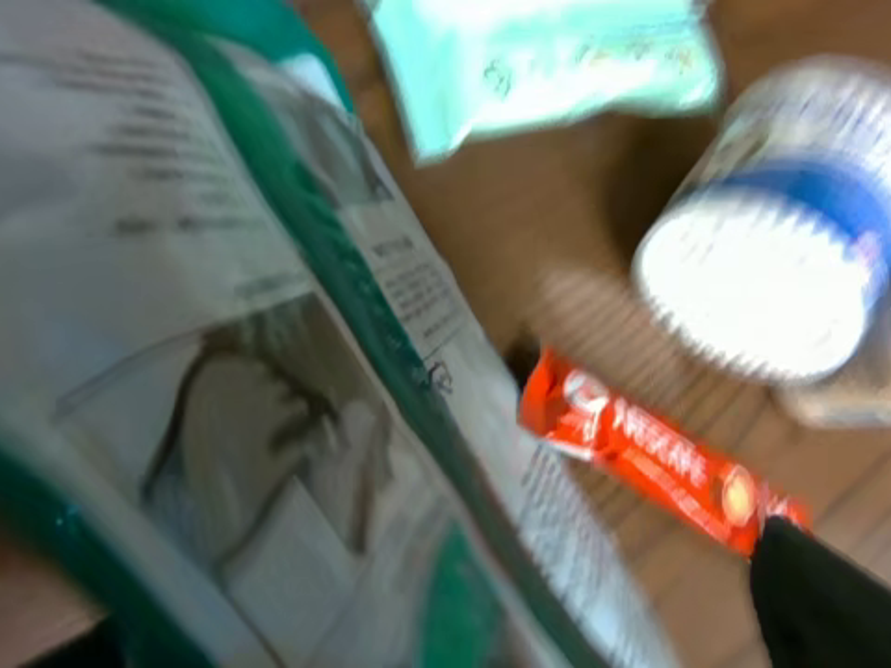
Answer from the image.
Q1. Quick one: is the gripper right or left of the thin red packet at pixel (581,416) in the frame?
A1. left

Q2. Compared to the pale green packet at pixel (503,67), is the thin red packet at pixel (581,416) down or up on screen?
A2. down

Q3. Would a 0.2 metres advance along the gripper axis leave the fingertips short of the level of the pale green packet at pixel (503,67)? Yes or no?
A3. no

